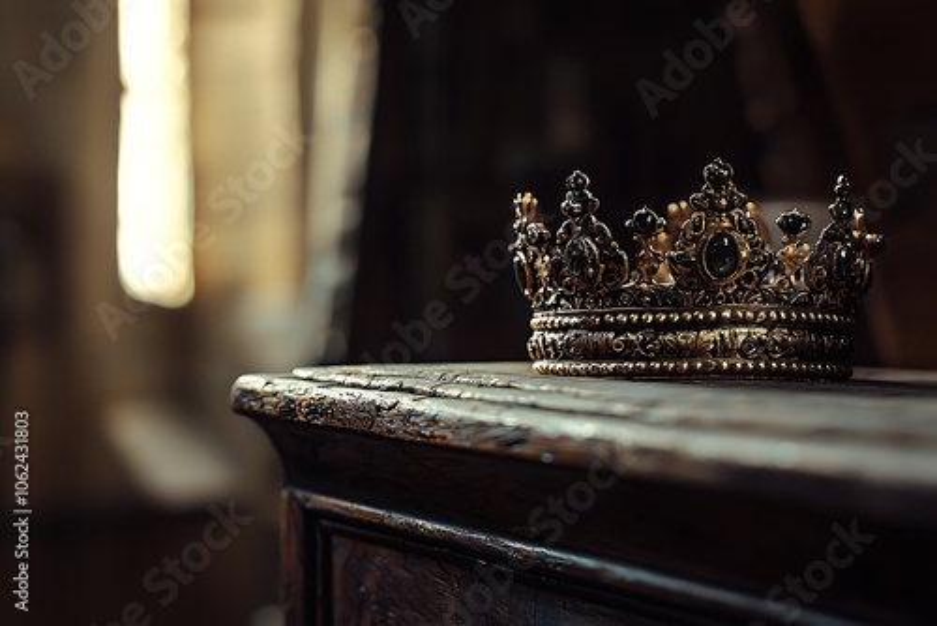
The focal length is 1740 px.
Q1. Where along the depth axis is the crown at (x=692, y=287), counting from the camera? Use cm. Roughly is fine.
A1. 94

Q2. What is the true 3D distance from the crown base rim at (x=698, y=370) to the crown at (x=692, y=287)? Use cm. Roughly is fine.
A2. 5

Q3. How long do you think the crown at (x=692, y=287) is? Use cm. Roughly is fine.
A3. 19

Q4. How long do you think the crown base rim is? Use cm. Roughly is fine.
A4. 17

